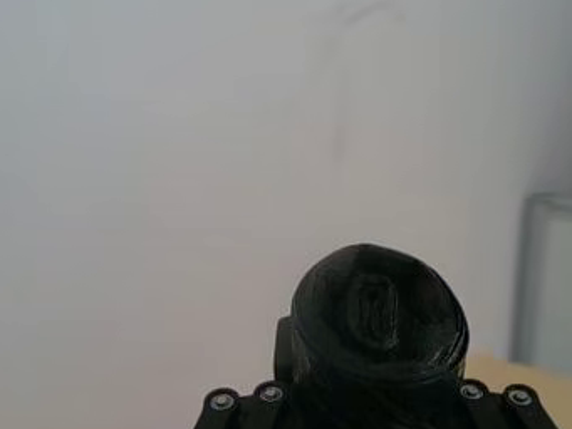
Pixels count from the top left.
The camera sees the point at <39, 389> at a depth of 41.2 centimeters.
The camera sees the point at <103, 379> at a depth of 44.1 centimeters.
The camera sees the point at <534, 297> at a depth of 90.3 centimeters.
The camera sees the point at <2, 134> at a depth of 37.0 centimeters.
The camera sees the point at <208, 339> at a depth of 49.5 centimeters.
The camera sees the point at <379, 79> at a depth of 55.7 centimeters.
